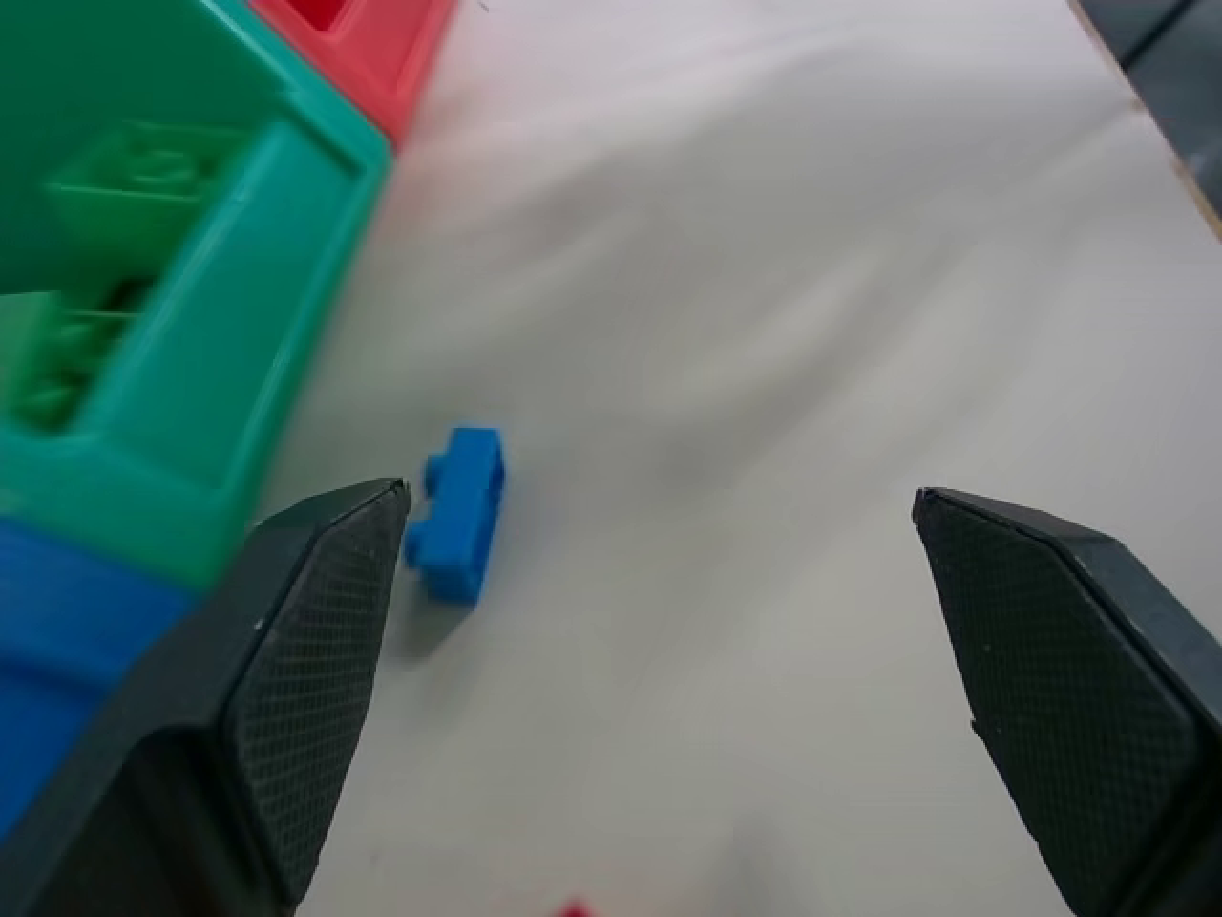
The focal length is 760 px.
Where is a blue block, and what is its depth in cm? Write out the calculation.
Location: (459, 511)
Opposite edges: (435, 603), (472, 429)
Size in the image = √((472 − 435)² + (603 − 429)²) = 178 px
Real size ≈ 3.7 cm
Distance = focal length × real size / size in the image = 760 × 3.7 / 178 = 15.8 cm
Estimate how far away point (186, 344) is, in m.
0.137
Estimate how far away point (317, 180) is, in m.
0.176
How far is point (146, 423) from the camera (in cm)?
12.8
